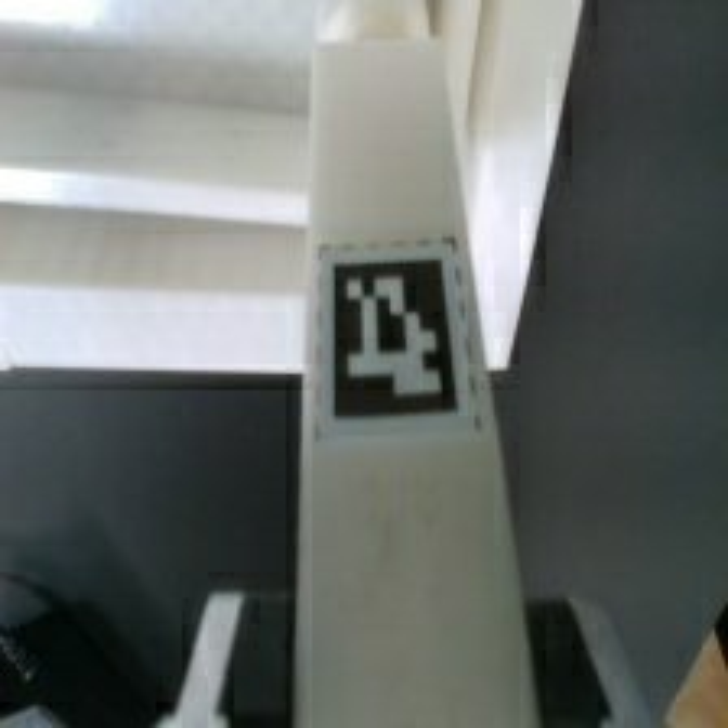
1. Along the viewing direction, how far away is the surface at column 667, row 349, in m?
0.225 metres
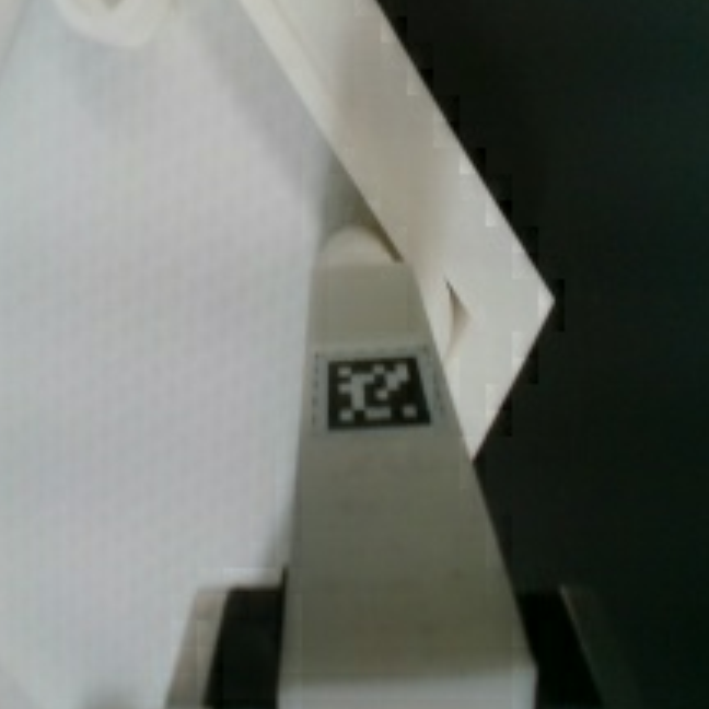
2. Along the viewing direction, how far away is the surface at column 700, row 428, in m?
0.206 metres
